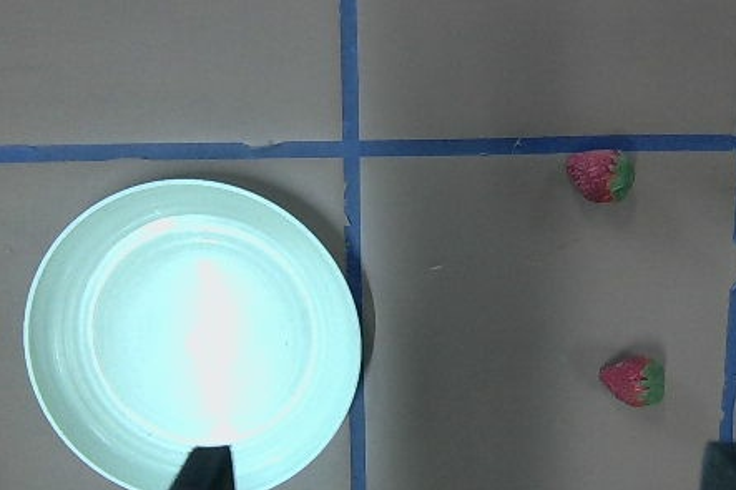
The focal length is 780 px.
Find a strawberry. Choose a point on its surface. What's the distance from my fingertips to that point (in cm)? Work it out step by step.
Where the fingertips would meet: at (466, 464), depth: about 15.9 cm
Strawberry: at (602, 171), depth: about 43.7 cm
Ahead = object depth - fingertip depth = 43.7 - 15.9 = 27.8 cm
Right of the fingertips: about 9.6 cm
Down from the fingertips: about -9.7 cm
Distance = sqrt(ahead^2 + right^2 + down^2) = sqrt(27.8^2 + 9.6^2 + (-9.7)^2) = 31.0 cm
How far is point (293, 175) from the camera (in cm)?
46.4
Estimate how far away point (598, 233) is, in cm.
47.4
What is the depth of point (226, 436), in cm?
48.9
